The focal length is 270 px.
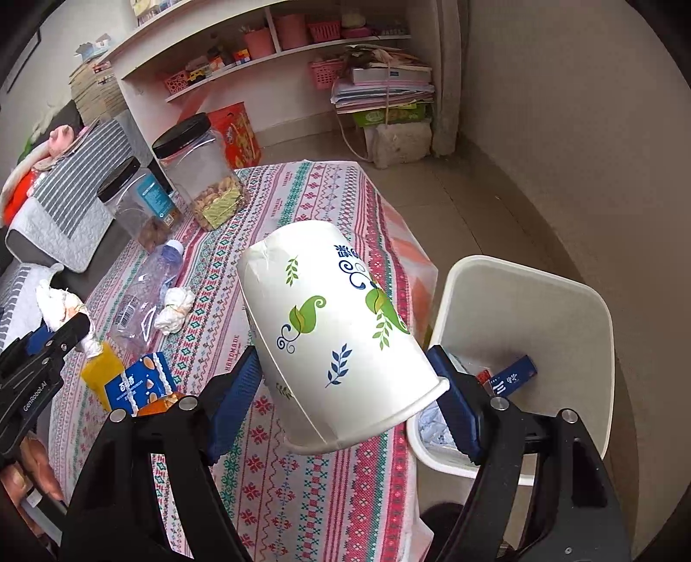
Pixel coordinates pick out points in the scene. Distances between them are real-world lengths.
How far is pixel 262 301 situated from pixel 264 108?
1217 millimetres

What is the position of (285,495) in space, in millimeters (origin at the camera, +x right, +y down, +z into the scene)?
(-51, 180, 168)

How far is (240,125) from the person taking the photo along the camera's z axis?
2.783 ft

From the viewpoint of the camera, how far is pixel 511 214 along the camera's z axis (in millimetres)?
645

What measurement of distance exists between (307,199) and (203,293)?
194 mm

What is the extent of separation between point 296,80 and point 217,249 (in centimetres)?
98.9

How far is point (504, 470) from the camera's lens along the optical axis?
0.043 meters

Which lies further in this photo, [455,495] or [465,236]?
[465,236]

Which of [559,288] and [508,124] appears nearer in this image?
[559,288]

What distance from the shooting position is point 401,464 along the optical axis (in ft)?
0.569

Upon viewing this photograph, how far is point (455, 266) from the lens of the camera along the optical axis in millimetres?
268

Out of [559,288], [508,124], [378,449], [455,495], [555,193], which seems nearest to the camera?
[378,449]

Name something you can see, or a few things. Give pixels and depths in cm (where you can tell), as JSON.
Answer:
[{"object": "white paper cup", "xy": [337, 319], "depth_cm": 9.1}, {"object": "white trash bin", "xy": [540, 303], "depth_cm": 26.7}, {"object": "clear plastic bottle", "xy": [147, 293]}, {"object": "small tissue ball", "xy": [174, 309], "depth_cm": 26.7}]

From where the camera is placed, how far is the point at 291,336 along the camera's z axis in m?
0.091

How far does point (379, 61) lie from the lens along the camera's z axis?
585 millimetres

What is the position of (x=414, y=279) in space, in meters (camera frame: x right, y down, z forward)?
(0.081, -0.003, 0.305)

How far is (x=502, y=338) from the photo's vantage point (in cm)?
35.2

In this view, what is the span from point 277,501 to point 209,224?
375 millimetres
